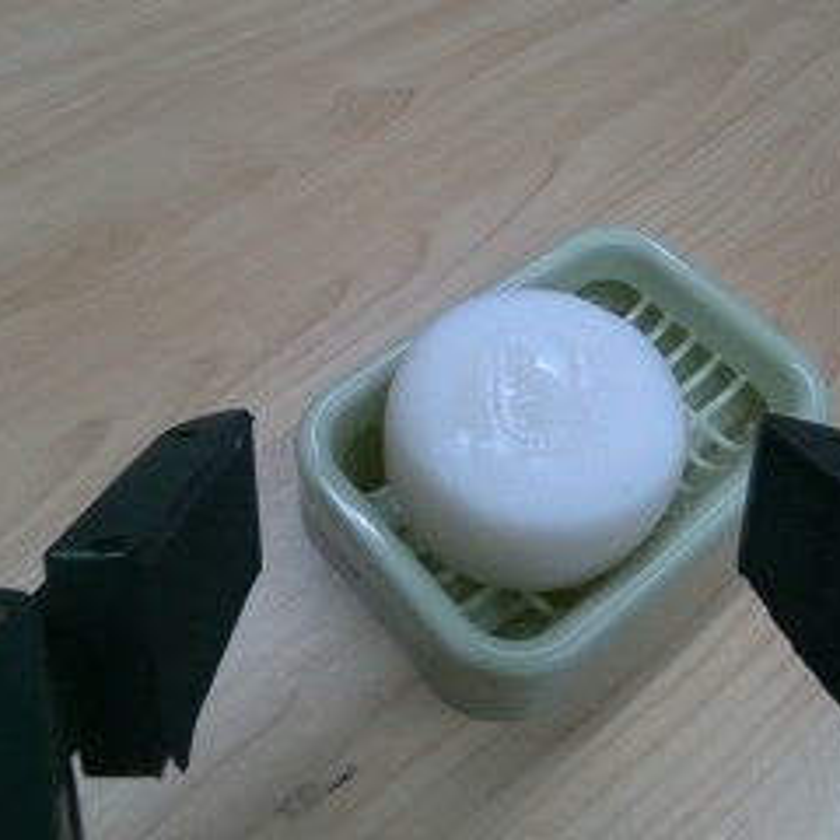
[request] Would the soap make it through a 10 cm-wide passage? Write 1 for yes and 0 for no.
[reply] 1
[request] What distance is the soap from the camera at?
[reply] 15 cm.
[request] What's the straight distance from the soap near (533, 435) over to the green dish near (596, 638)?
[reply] 4 cm.
